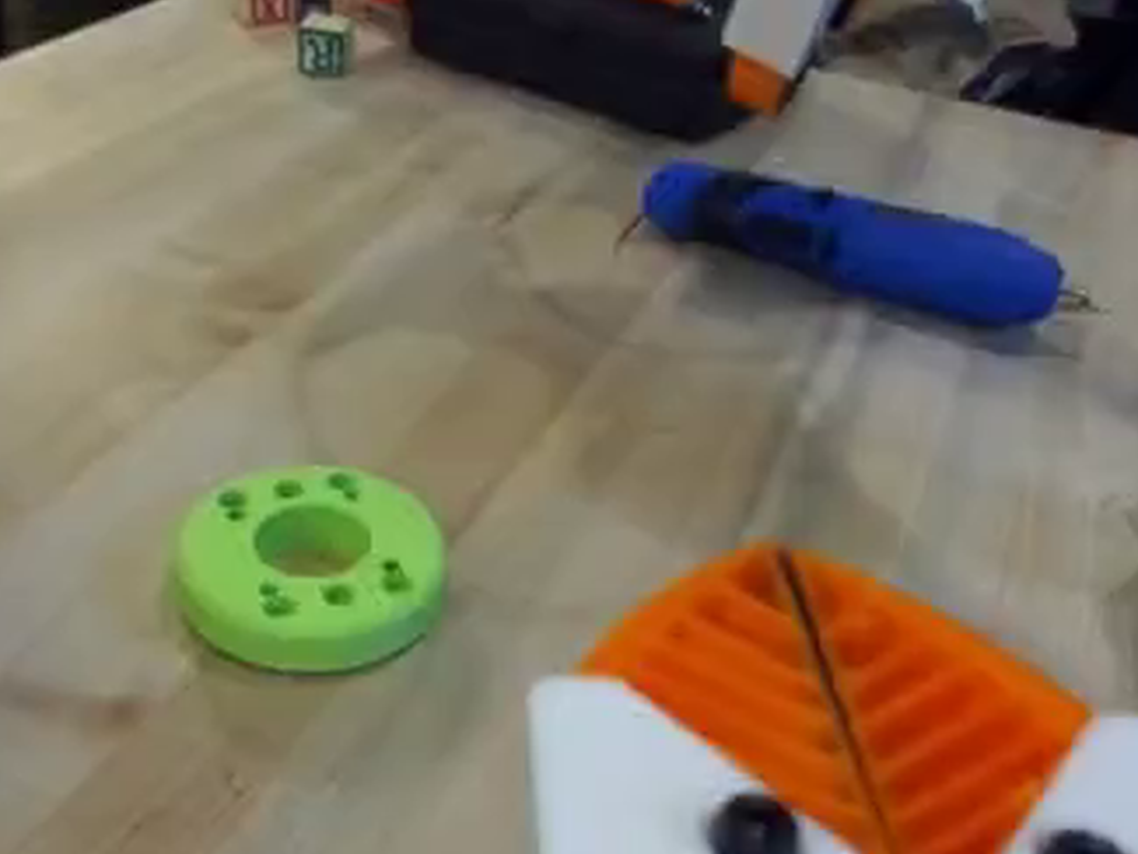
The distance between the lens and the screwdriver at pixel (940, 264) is 60.7cm.
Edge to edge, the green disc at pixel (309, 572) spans 8.4cm.
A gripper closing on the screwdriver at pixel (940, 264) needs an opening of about 4.3cm.
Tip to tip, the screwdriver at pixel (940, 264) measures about 23.5cm.
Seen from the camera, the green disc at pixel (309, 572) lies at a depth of 42.6cm.
